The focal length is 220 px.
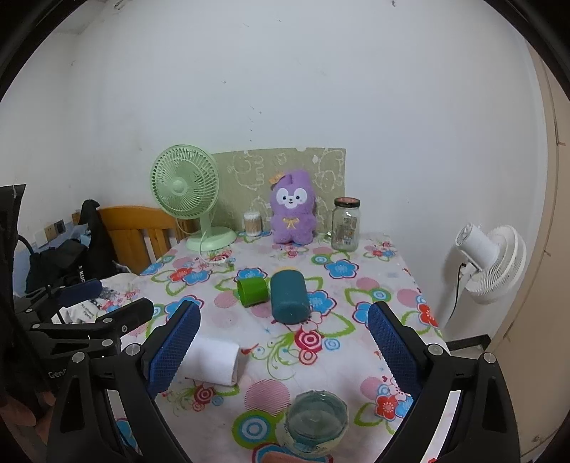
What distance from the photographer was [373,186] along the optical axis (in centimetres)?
66.2

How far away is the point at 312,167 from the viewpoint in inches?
26.52

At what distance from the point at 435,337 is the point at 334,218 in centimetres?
40.7

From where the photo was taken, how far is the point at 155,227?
81.5 centimetres

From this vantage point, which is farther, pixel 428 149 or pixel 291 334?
pixel 428 149

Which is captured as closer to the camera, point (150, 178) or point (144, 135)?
point (150, 178)

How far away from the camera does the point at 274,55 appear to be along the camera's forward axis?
1.725ft

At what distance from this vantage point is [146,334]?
1.068 feet

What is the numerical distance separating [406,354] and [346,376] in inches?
9.42

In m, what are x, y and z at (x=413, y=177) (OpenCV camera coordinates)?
(0.436, -0.221, 0.622)

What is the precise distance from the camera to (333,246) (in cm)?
62.7

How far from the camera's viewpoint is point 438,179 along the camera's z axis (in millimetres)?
604

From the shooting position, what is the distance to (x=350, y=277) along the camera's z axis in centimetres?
48.8

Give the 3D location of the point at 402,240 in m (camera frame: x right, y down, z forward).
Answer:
(0.429, -0.007, 0.712)

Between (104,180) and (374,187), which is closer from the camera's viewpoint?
(374,187)

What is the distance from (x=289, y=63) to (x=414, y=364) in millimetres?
784

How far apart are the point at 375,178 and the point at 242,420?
714 mm

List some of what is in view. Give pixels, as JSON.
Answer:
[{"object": "white floor fan", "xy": [493, 258]}]
